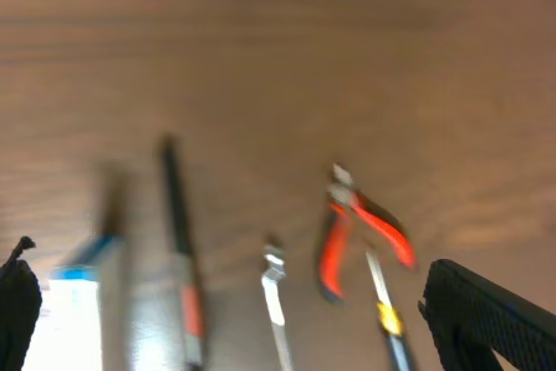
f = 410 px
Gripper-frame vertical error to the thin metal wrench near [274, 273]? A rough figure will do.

down by 0.16 m

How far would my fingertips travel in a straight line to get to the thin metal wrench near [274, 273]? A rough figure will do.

0.25 m

